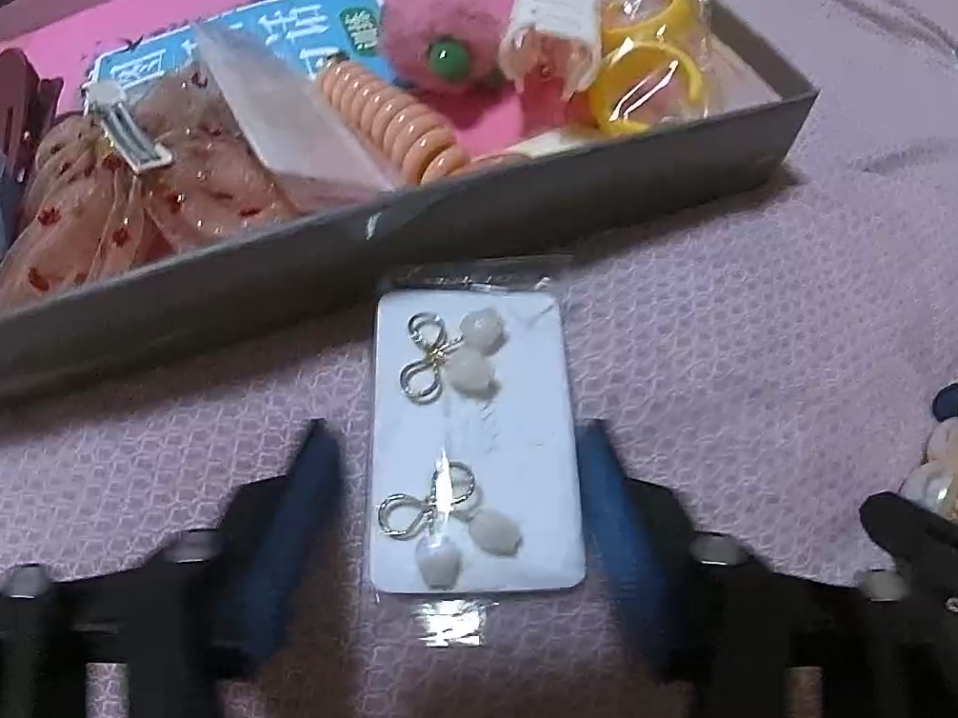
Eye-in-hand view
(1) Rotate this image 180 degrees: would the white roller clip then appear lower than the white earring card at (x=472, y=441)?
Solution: yes
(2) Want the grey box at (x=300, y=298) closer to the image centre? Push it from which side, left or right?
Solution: left
